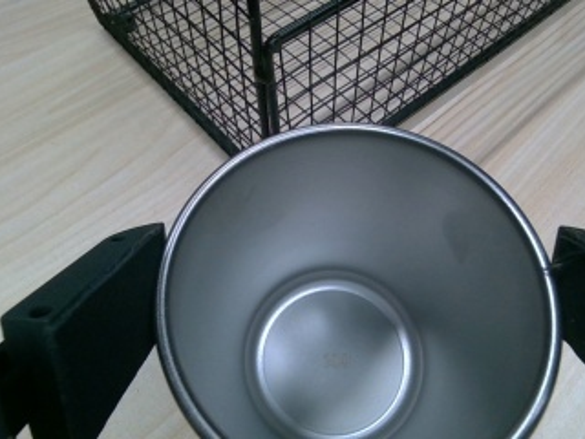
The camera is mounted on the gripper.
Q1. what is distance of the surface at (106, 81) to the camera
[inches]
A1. Roughly 10.4 in.

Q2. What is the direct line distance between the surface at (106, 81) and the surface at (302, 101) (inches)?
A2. Roughly 5.1 in.

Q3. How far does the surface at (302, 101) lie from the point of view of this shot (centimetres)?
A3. Roughly 24.7 cm.

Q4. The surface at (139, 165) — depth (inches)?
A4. Roughly 9.1 in.

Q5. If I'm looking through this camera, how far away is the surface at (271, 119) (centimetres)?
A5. Roughly 15.4 cm.

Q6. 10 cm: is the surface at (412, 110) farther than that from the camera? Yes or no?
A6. Yes.

